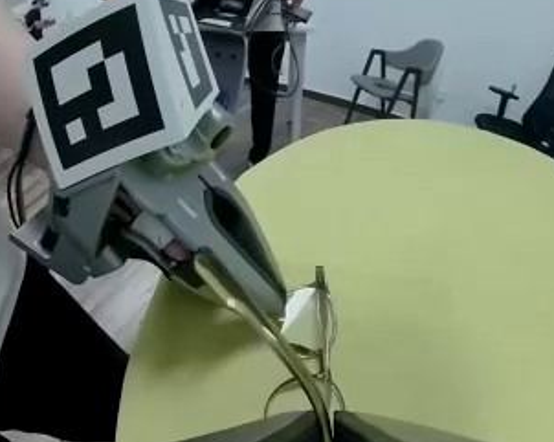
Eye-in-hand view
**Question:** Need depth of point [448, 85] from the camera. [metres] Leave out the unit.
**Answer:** 1.85

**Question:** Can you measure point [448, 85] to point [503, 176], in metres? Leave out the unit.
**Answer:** 2.01

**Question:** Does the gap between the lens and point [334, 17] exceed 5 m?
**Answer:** no

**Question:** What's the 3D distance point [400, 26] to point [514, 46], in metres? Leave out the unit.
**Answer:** 0.85

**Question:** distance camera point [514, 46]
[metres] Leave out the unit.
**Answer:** 1.37

